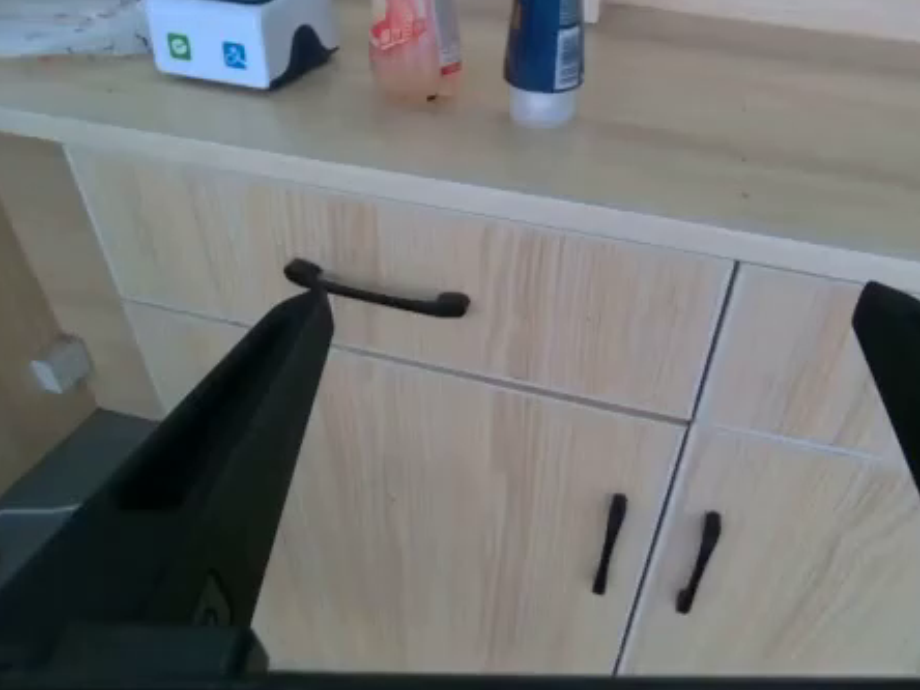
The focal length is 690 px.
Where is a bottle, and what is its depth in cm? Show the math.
Position in the image: (415, 17)
Opposite edges: (371, 31), (456, 31)
Size in the image = 456 - 371 = 85 px
Actual size ~ 5.9 cm
Depth = focal length * actual size / size in the image = 690 * 5.9 / 85 = 47.9 cm
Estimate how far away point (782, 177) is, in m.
0.469
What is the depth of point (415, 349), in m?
0.503
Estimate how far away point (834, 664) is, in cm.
65.6
